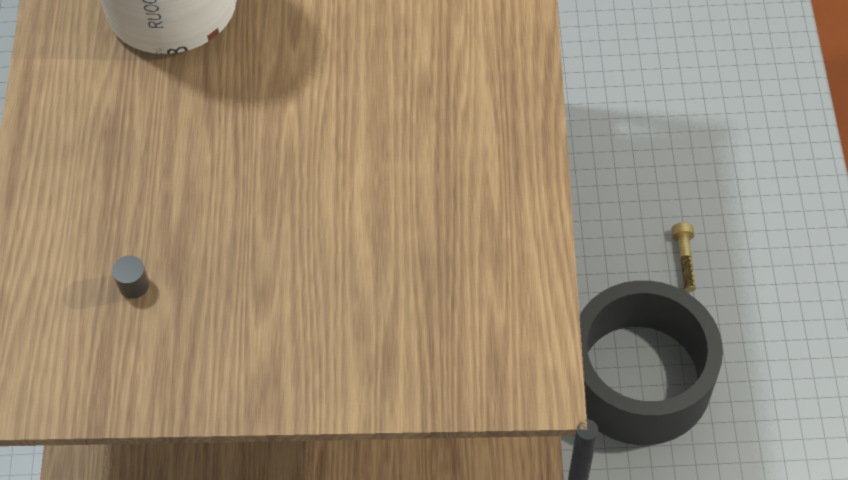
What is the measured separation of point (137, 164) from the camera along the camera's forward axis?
2.488ft

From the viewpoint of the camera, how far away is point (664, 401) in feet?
3.157

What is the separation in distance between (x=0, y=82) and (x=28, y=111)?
398 mm

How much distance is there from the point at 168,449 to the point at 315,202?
0.183m

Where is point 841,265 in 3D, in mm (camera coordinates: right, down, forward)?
(285, 17, 1063)

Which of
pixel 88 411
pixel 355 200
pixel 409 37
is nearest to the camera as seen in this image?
pixel 88 411

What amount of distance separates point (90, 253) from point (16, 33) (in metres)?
0.141

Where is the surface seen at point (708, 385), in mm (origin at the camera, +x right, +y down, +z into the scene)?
(177, 90, 967)

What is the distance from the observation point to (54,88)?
2.566 ft

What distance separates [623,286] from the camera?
3.291 feet

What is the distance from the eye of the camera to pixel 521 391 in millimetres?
694

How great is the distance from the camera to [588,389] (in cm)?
97.1

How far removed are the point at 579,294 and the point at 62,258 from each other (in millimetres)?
425

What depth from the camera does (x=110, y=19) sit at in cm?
78.2

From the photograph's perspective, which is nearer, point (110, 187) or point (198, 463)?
point (110, 187)

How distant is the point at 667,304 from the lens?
39.61 inches

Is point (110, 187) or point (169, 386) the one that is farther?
point (110, 187)

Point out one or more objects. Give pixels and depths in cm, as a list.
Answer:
- bolt (683, 240): 106.2 cm
- cap (130, 276): 71.0 cm
